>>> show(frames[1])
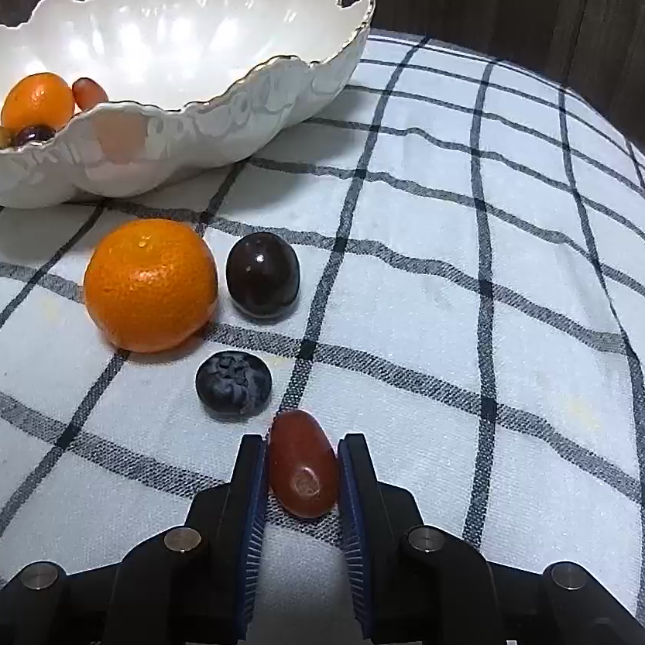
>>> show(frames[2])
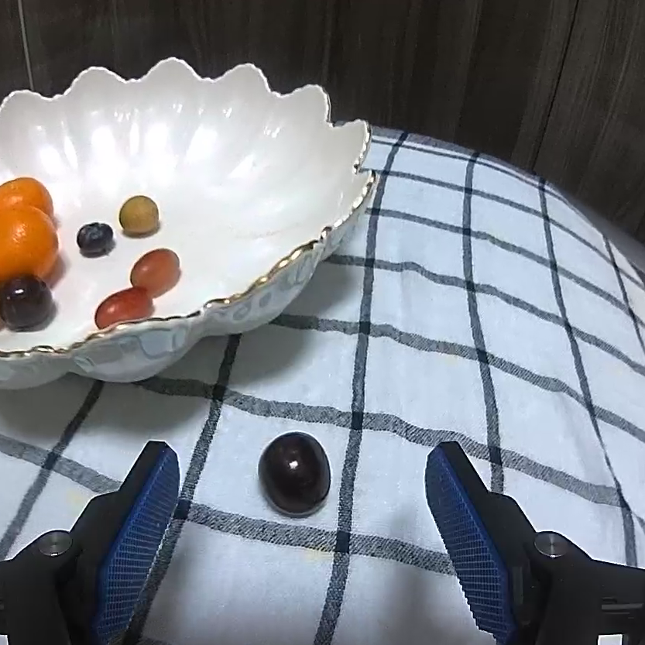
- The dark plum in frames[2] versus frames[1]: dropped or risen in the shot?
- Dropped
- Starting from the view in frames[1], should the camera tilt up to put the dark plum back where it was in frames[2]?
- Yes
